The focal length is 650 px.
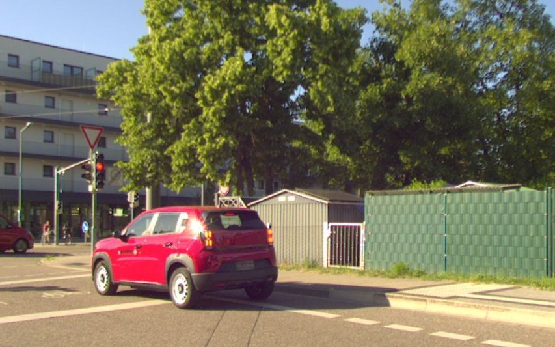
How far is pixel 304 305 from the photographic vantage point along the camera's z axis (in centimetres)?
995

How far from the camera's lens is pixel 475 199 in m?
12.8

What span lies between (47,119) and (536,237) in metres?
49.8

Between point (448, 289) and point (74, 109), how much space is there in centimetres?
5155

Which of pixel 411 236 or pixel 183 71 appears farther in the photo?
pixel 183 71

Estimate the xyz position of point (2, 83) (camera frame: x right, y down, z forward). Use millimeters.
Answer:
(-21852, -6953, 51614)

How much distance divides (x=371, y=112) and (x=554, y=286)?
59.1 ft

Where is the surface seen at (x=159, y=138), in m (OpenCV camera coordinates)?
(-3.88, -1.11, 21.32)

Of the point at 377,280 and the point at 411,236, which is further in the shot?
the point at 411,236

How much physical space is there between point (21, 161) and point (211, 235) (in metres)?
47.9

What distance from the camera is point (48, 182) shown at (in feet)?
179

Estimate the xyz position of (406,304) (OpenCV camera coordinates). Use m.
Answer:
(1.97, 1.93, 9.78)

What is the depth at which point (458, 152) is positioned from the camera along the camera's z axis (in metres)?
27.0

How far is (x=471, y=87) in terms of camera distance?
2678cm

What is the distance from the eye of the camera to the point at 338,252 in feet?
50.0

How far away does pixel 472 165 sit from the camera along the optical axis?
92.0ft

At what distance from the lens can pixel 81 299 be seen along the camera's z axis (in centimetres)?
1071

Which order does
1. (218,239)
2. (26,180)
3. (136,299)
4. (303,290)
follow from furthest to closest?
(26,180) → (303,290) → (136,299) → (218,239)

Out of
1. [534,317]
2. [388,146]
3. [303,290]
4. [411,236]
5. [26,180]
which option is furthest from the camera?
[26,180]

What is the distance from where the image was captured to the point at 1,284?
1364cm

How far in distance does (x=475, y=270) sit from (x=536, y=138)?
17.5m

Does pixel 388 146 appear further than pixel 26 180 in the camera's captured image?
No

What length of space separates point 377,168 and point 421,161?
5.97 ft
